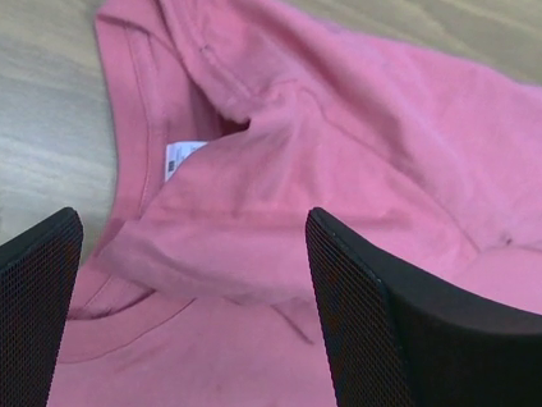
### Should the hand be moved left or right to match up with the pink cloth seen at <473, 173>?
Right

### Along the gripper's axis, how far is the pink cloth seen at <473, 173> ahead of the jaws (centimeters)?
11.8 centimeters

